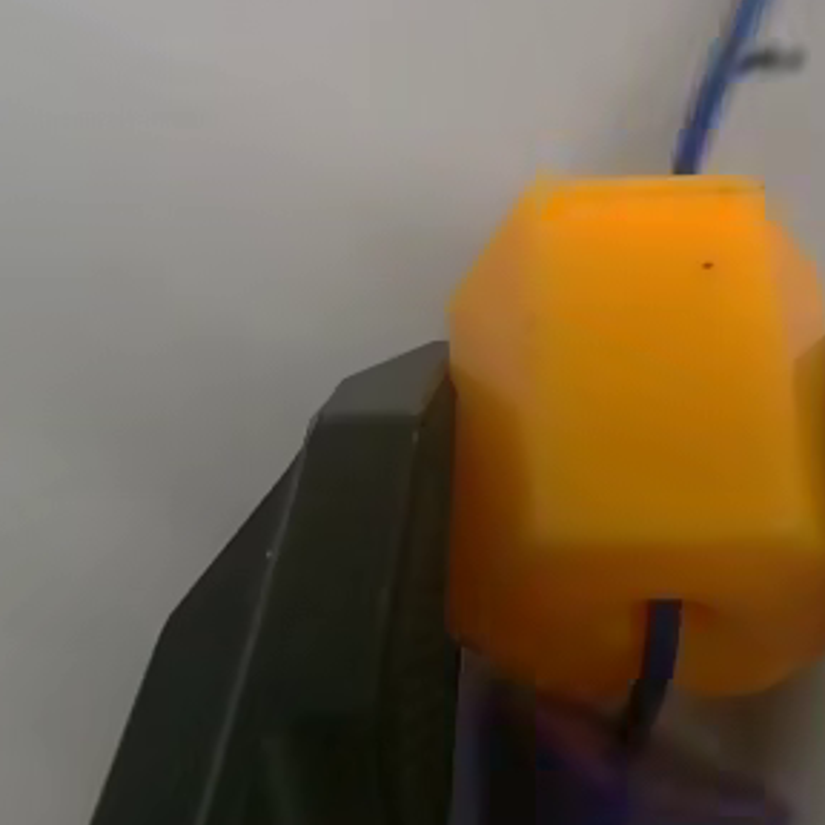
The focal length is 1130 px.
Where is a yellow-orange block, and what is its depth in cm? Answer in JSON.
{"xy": [645, 451], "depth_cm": 7.8}
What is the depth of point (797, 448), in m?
0.08
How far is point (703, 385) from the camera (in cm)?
8.0
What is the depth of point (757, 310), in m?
0.08
